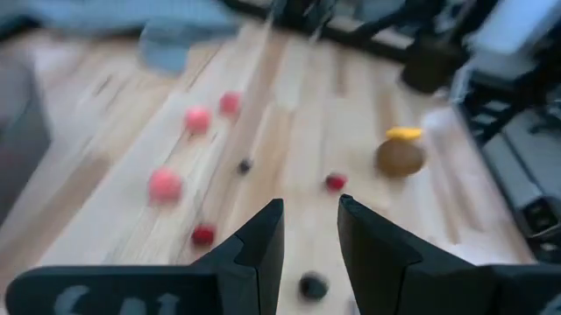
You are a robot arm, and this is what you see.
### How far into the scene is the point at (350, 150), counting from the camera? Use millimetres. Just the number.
408

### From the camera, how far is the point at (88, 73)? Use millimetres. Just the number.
381

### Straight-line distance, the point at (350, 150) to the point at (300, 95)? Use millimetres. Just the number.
132

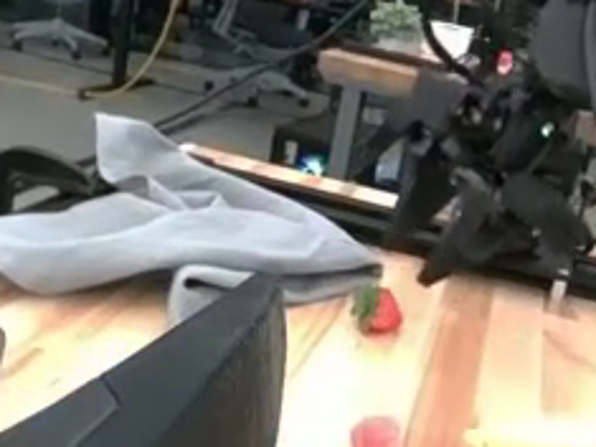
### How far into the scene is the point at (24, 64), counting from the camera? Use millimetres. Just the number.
5297

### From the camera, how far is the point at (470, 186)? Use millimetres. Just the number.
578

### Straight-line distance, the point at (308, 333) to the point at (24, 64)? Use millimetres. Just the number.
5118

